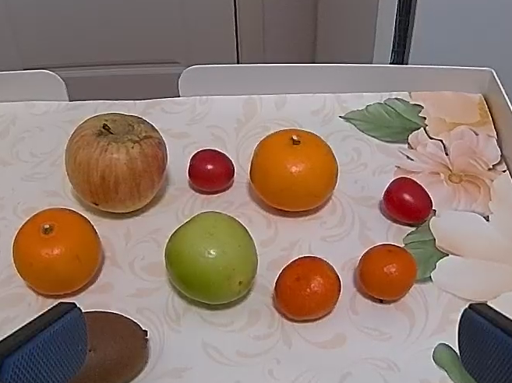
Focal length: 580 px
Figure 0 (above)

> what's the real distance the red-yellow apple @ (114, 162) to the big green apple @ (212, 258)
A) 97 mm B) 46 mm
A
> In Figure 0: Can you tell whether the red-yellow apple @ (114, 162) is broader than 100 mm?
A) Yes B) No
B
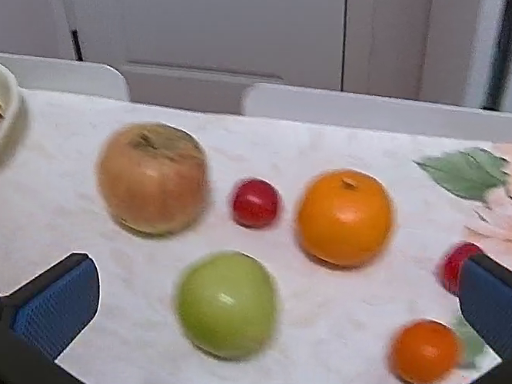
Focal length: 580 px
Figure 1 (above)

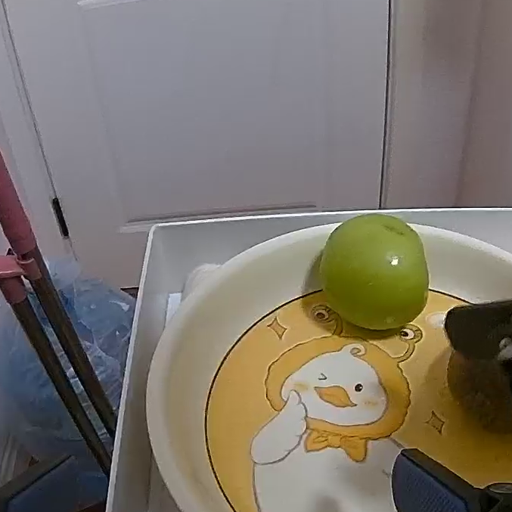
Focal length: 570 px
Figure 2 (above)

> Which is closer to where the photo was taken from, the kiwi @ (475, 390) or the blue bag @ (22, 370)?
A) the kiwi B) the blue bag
A
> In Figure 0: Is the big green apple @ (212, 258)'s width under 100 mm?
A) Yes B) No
A
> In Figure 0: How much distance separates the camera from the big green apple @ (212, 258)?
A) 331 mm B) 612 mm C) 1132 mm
A
